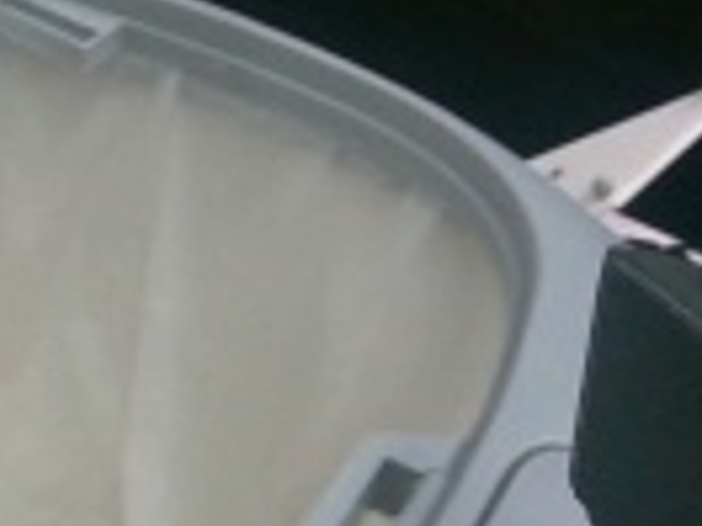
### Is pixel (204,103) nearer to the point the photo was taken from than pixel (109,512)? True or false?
true

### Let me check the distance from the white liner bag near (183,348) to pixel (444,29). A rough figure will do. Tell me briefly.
111 cm or so.

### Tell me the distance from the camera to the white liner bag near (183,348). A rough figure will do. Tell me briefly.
Close to 27 cm.

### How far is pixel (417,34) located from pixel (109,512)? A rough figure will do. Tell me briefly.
Around 111 cm.

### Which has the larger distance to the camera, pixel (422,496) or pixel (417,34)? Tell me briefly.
pixel (417,34)

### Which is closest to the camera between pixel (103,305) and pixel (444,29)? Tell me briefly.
Closer: pixel (103,305)

